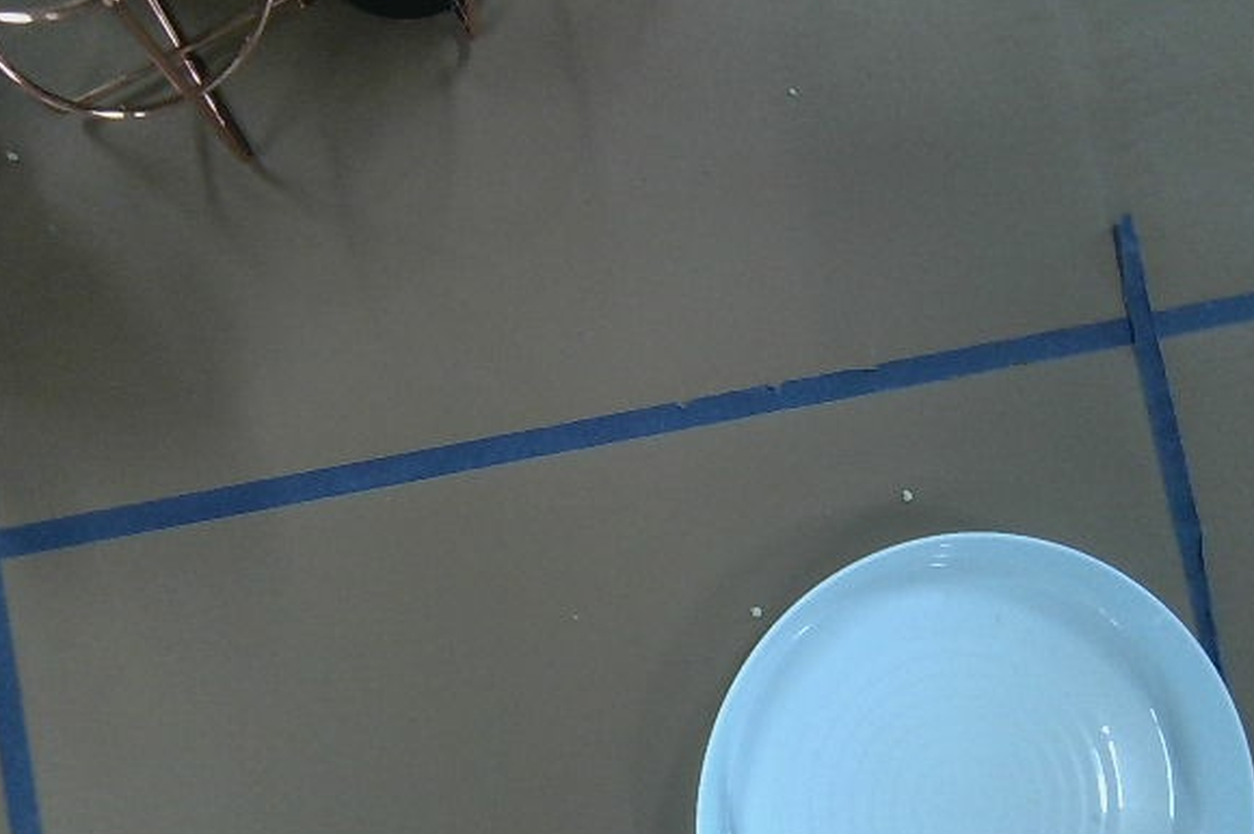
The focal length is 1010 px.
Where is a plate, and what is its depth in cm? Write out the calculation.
Location: (978, 761)
Opposite edges: (708, 750), (1246, 750)
Size in pixels = 1246 - 708 = 538 px
Real size: about 18.1 cm
Distance = focal length * real size / size in pixels = 1010 * 18.1 / 538 = 34.0 cm
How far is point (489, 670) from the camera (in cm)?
33.4
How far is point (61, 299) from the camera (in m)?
0.33
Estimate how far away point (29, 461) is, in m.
0.33
